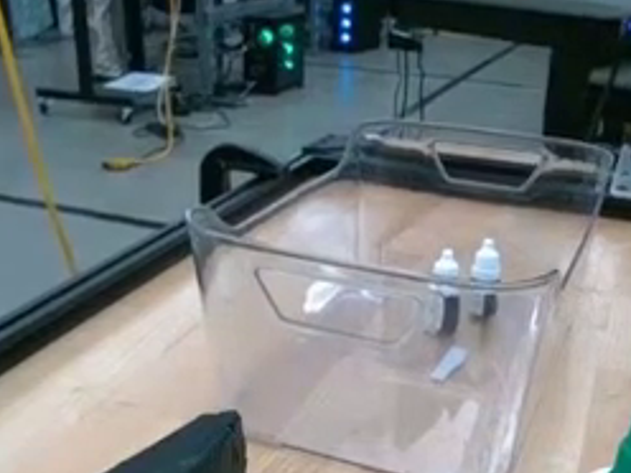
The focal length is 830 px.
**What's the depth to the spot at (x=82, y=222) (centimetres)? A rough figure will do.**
Approximately 270 centimetres.

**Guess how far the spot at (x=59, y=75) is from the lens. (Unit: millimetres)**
It's about 4072 millimetres away.

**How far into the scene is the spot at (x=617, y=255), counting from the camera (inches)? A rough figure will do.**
Maybe 25 inches.

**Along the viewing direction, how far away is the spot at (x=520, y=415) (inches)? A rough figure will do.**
About 14 inches from the camera.

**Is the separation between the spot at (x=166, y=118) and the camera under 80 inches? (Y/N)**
N

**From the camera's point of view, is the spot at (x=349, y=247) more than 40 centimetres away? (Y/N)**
Y

